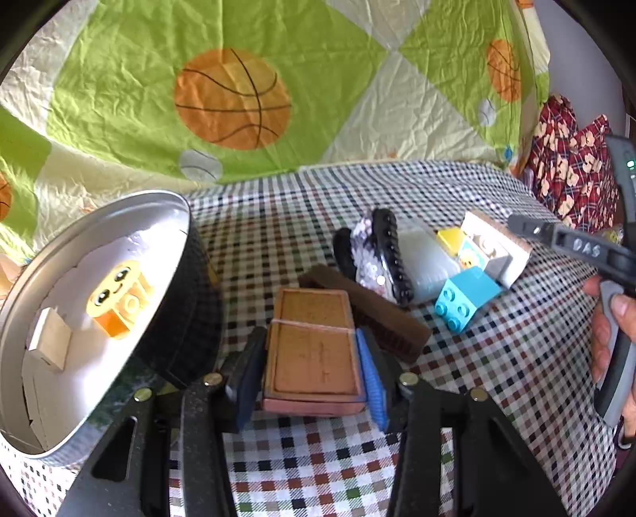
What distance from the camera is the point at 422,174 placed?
366 millimetres

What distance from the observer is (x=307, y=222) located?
260mm

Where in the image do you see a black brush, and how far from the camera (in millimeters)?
(388,255), 156 millimeters

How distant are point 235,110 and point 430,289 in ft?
1.024

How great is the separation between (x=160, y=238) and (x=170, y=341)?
180mm

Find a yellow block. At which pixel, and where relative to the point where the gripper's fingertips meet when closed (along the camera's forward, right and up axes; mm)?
[451,239], offset (61, 127, 64)

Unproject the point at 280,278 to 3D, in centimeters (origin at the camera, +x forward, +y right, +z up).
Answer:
(19.9, -2.5, -0.5)

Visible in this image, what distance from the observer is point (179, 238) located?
21.7cm

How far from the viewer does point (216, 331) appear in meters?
0.148

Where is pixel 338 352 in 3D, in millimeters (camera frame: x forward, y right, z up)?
(105, 12, -36)

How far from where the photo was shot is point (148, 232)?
233mm

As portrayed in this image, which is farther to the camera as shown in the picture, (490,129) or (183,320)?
(490,129)

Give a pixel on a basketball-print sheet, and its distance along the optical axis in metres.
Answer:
(239, 100), 0.251 metres

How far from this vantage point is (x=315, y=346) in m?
0.107

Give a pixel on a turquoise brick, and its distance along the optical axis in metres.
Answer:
(463, 300), 0.139 metres

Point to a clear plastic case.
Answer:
[427,263]

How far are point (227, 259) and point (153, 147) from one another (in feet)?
0.741

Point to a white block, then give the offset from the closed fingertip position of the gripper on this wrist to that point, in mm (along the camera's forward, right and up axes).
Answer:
(499, 259), offset (21, 151, 45)

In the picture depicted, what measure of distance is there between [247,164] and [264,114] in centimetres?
8.6

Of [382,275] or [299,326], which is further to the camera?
[382,275]

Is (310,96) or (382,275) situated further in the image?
(310,96)

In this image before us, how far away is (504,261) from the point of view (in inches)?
6.13

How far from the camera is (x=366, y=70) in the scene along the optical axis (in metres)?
0.260
